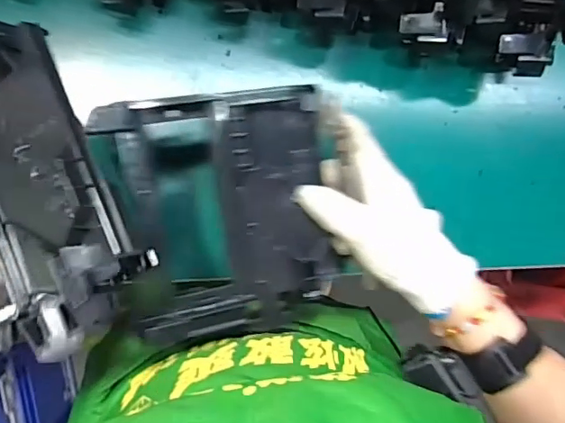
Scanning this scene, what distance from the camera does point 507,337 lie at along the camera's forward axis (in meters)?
0.375

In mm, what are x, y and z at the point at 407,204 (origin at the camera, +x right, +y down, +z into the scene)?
(93, -5, 384)

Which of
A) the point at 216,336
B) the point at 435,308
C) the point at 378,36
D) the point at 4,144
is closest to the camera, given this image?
the point at 4,144

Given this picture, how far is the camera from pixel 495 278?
42.75 inches

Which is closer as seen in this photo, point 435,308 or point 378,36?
point 435,308

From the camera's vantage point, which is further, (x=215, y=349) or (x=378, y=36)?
(x=378, y=36)

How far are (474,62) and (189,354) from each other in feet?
1.218

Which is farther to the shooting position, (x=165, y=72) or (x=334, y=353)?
(x=165, y=72)

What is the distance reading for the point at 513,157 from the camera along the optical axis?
0.789 m

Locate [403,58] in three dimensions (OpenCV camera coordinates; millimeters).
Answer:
(113, -144, 486)

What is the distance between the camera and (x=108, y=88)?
45.8cm

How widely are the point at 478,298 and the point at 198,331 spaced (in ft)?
0.683

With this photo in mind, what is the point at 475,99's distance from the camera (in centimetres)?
54.0

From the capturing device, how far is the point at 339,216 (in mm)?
385

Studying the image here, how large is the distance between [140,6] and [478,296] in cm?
36.6

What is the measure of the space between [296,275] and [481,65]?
0.274 metres

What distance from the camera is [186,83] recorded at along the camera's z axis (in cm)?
46.6

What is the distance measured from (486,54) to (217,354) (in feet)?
1.175

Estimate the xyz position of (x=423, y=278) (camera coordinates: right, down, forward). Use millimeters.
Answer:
(102, 49, 377)

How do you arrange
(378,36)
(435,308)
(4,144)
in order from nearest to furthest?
(4,144) → (435,308) → (378,36)

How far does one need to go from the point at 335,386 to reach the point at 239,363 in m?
0.108

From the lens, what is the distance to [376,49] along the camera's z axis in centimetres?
48.9

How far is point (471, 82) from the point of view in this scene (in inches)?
20.94
